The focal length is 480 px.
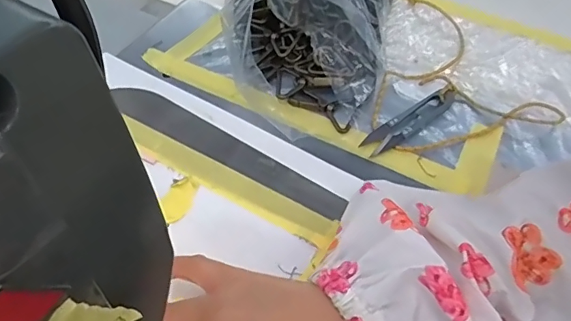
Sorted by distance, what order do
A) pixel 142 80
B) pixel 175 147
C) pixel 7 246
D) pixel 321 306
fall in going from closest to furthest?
pixel 7 246 < pixel 321 306 < pixel 175 147 < pixel 142 80

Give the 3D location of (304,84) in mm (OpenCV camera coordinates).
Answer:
(17, -69, 434)

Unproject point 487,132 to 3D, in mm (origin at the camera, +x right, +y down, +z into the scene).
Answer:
(167, -24, 410)

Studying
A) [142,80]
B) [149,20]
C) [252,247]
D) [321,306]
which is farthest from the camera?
[149,20]

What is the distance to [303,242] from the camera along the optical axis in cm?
34.3

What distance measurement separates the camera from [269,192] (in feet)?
1.201

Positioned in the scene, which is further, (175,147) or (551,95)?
(551,95)

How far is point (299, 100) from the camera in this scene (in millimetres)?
429

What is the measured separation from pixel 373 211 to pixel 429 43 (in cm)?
28.5

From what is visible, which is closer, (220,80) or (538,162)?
(538,162)

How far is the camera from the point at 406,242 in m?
0.243

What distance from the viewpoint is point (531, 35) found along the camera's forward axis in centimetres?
52.1

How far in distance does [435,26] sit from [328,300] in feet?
1.207

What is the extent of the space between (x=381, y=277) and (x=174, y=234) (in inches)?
6.56

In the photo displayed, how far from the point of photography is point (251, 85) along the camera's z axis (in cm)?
42.0

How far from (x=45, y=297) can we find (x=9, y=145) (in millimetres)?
38

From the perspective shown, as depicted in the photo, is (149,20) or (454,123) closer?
(454,123)

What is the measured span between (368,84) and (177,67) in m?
0.182

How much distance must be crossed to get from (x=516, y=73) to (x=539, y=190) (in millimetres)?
231

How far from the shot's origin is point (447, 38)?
507 millimetres

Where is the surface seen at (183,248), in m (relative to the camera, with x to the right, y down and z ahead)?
(-0.072, 0.062, 0.341)

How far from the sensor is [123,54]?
0.464m

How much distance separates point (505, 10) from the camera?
731 millimetres
